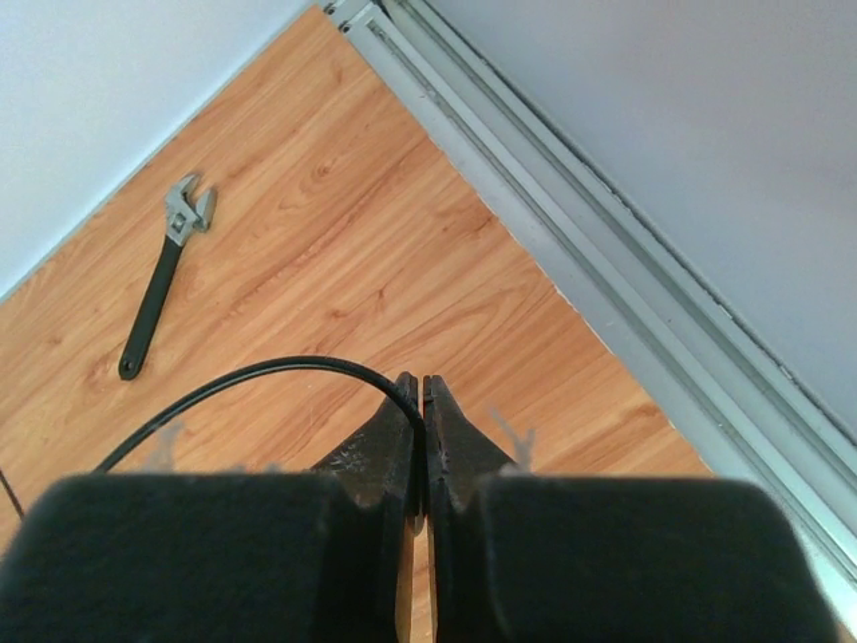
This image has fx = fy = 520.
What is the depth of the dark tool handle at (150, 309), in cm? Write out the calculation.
Real size ≈ 12.8 cm
Endpoints: (124, 380), (175, 244)
Apparent size = √((175 − 124)² + (380 − 244)²) = 145 px
Distance from the camera = focal length × real size / apparent size = 520 × 12.8 / 145 = 45.9 cm
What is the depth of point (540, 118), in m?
0.409
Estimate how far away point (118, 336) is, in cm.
47.6
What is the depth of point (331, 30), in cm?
46.0
